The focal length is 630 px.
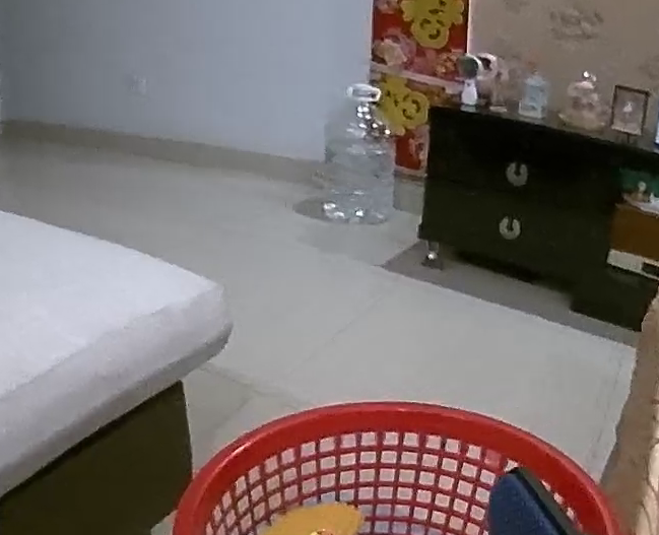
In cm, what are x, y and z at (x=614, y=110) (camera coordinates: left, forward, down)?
(-71.6, 141.7, -39.2)

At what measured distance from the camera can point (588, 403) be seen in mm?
1175

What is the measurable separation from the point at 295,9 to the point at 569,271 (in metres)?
1.362

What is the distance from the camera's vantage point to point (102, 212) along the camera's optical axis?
2055mm

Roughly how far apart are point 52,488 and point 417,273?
131.0 cm

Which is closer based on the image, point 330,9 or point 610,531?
point 610,531

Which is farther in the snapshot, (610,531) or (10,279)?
(10,279)

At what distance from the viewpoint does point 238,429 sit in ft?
3.452

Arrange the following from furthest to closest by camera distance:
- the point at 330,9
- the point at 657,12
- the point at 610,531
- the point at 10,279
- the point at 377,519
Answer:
the point at 330,9, the point at 657,12, the point at 10,279, the point at 377,519, the point at 610,531

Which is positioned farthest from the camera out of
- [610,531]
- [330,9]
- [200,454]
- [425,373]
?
[330,9]

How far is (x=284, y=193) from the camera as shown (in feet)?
7.443

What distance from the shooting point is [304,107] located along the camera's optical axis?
231.6 cm

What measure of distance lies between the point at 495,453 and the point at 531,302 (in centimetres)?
129.4

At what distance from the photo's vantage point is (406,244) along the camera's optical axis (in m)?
1.868

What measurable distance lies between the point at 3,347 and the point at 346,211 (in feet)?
5.396

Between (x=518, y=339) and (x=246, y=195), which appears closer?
(x=518, y=339)

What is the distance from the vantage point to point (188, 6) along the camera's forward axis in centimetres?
242.4

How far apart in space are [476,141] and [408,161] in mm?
610

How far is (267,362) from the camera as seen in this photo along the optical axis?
4.121 ft

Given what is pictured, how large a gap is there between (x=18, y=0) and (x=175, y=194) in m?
1.811

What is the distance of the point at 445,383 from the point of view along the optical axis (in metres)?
1.220

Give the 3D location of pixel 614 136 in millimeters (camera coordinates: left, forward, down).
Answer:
(-696, 1389, -318)

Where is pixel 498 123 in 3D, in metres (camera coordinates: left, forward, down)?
(-0.421, 1.489, -0.355)
